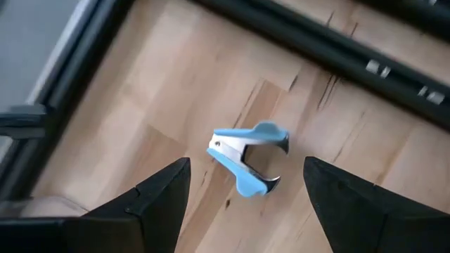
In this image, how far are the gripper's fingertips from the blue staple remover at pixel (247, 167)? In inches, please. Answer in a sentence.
The blue staple remover at pixel (247, 167) is 1.7 inches away.

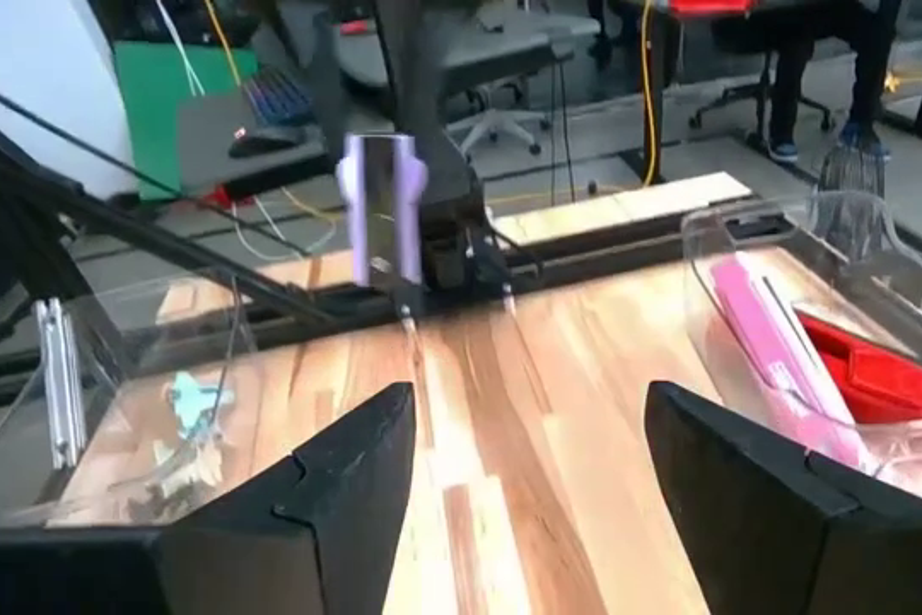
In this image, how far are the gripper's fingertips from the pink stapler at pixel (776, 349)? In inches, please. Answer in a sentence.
The pink stapler at pixel (776, 349) is 12.3 inches away.

